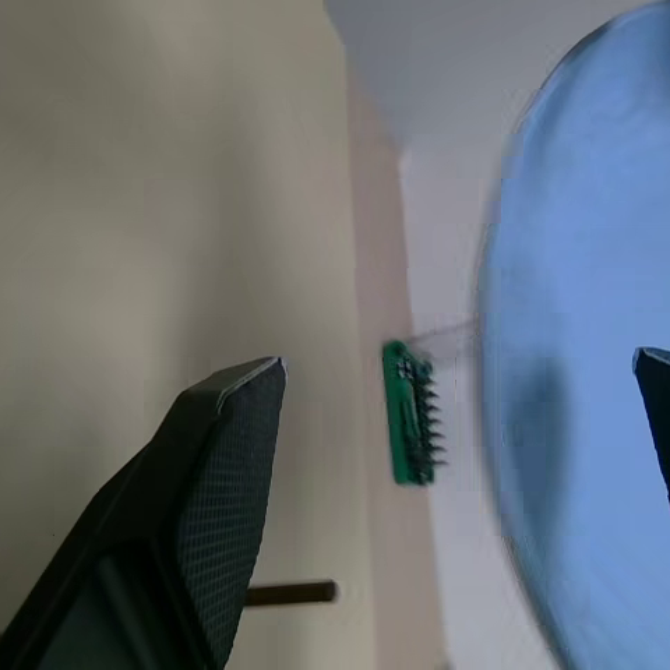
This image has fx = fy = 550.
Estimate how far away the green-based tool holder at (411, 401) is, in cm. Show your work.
True size ≈ 15.3 cm
Endpoints: (406, 346), (420, 485)
Apparent size = √((420 − 406)² + (485 − 346)²) = 140 px
Depth = focal length × true size ÷ apparent size = 550 × 15.3 ÷ 140 = 60.1 cm
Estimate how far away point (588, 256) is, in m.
0.128
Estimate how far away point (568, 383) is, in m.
0.116
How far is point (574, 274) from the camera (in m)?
0.123
